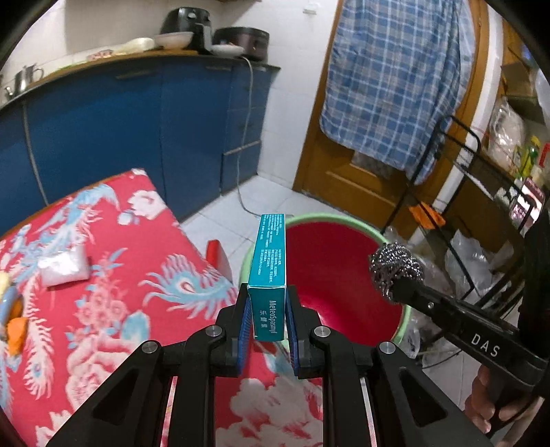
Report the depth value at the red floral counter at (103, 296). No need to be exact. Reply in plain English.
Answer:
Along the camera's viewing axis, the red floral counter is 0.15 m out.
Ignore everything else; how wide is the teal medicine box? No need to be exact. Reply in plain English.
Answer:
The teal medicine box is roughly 0.02 m across.
What's the z-distance of the teal medicine box from the camera? No need to be exact. Reply in plain English.
Answer:
As far as I can tell, the teal medicine box is 0.10 m from the camera.
Tell me how far into the scene the green-rimmed red bucket sits, measured from the camera. No need to be exact. Reply in plain English.
Answer:
From the viewpoint of this photo, the green-rimmed red bucket is 0.40 m away.
